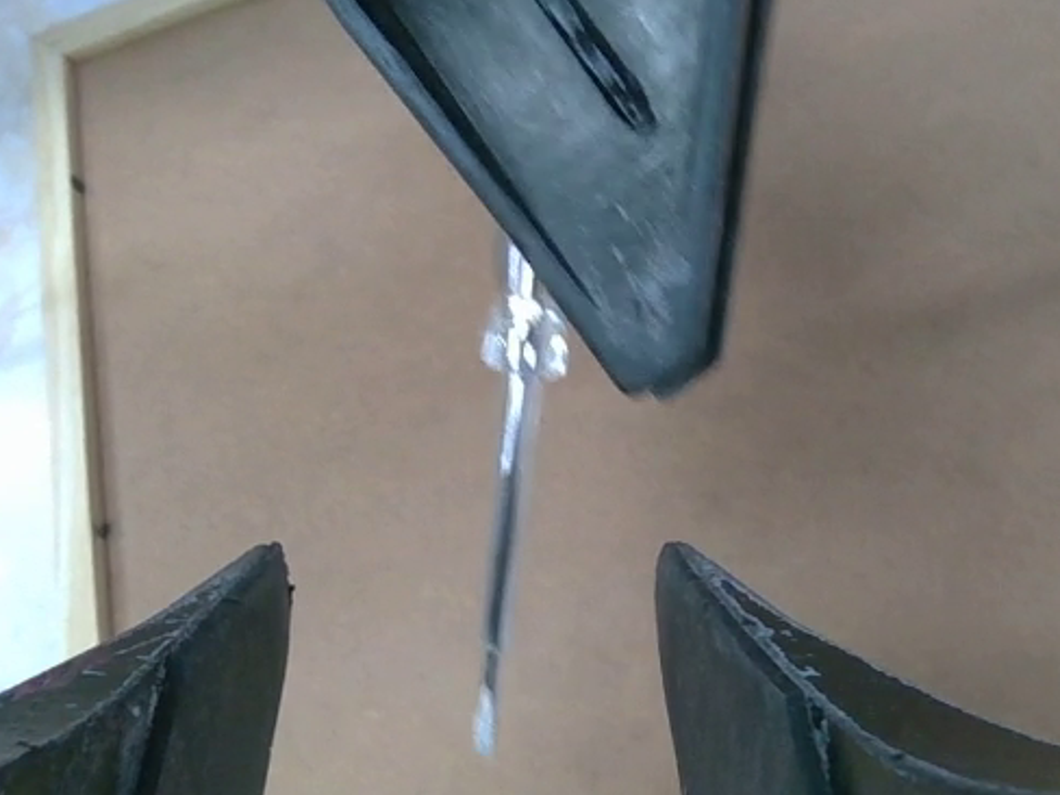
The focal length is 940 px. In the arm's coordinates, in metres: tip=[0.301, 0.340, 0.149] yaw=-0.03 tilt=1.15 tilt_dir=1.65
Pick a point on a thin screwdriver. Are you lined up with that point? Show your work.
Thin screwdriver: pixel (526, 342)
Going straight down, the gripper lands at: (583, 629)
Offset right in the picture ≈ 0.011 m, after correcting for the viewing angle (in raw pixels, the point is left of the landing spot)
Offset up in the picture ≈ 0.034 m
Picture right, in the arm's axes = (cos(yaw), sin(yaw)) = (cos(-0.03), sin(-0.03)) = (1.000, -0.030)
Picture up, in the arm's axes = (-sin(yaw), cos(yaw)) = (0.030, 1.000)
Move = offset right × picture right + offset up × picture up = 0.011 × (1.000, -0.030) + 0.034 × (0.030, 1.000) = (0.012, 0.034) m
Target = tip + move = (0.301, 0.340) + (0.012, 0.034) = (0.313, 0.374) m
Length of the move = √(0.012² + 0.034²) = 0.036 m
Lined up (within 0.02 m)? 0.036 ≥ 0.02, so no
